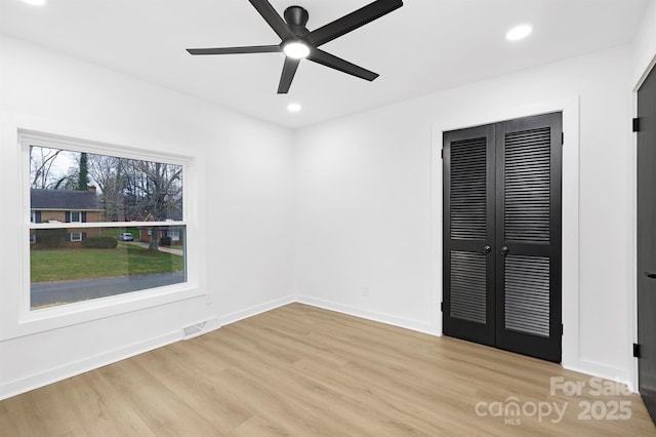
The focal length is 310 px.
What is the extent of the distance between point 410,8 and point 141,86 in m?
2.60

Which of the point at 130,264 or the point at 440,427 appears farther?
the point at 130,264

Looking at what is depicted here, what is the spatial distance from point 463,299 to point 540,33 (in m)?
2.41

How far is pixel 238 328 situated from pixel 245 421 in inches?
66.7

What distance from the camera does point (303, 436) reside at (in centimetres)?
191

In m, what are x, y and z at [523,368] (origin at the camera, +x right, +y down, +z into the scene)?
(1.66, 1.27, 2.66)

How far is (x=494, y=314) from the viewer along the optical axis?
10.0ft

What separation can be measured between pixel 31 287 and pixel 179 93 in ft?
7.38

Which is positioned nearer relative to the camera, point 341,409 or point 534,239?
point 341,409

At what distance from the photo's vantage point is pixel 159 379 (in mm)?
2578

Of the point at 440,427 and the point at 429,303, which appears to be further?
the point at 429,303

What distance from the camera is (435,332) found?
3416 millimetres

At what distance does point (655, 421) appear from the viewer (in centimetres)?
194

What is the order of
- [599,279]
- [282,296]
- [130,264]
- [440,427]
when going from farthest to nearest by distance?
[282,296] → [130,264] → [599,279] → [440,427]

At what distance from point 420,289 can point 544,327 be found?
1.17 m

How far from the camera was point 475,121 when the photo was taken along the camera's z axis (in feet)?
10.3

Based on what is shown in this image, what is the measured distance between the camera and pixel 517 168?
9.54 ft

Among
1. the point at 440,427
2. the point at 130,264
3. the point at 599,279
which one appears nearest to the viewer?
the point at 440,427

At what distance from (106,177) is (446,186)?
3433 millimetres

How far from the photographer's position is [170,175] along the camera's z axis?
3.52 meters

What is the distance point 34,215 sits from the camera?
2.60 m

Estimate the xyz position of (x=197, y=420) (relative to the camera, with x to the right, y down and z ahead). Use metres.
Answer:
(-0.87, 1.33, 2.08)

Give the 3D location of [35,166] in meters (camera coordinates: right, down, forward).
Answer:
(-2.44, -0.43, 2.61)
